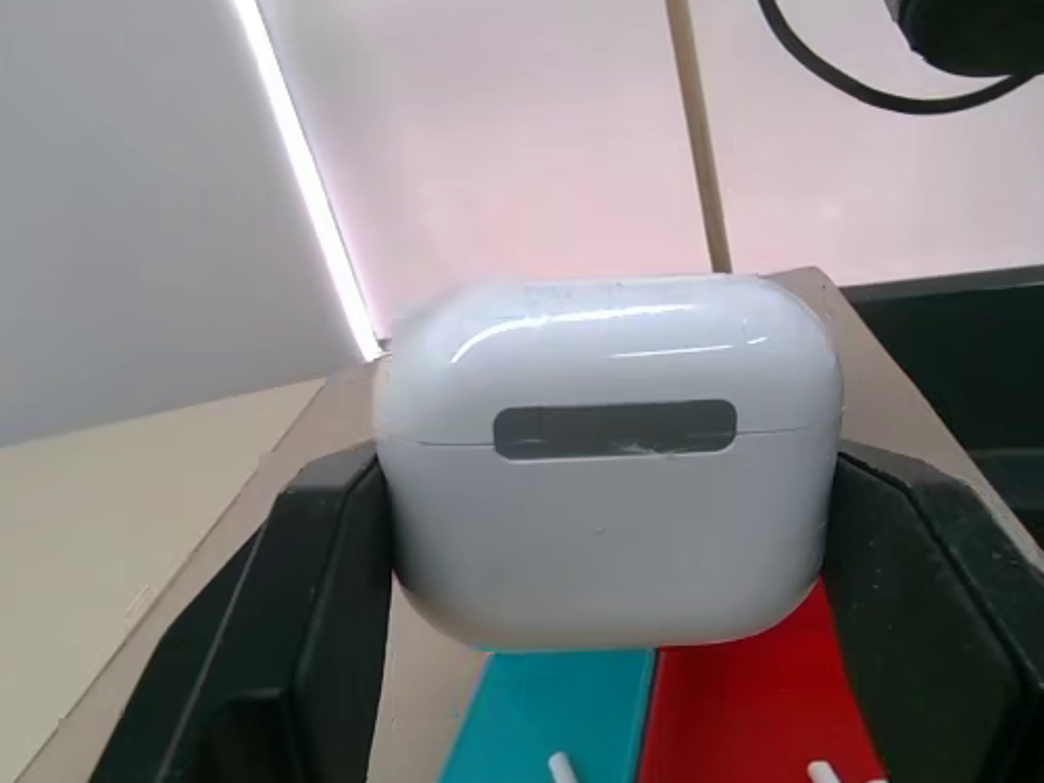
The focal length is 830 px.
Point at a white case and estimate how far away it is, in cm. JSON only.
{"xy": [661, 413], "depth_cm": 8.4}
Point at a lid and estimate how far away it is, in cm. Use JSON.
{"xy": [736, 340], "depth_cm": 8.3}
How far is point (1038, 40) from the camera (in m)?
0.237
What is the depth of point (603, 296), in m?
0.086
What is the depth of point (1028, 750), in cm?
6.1
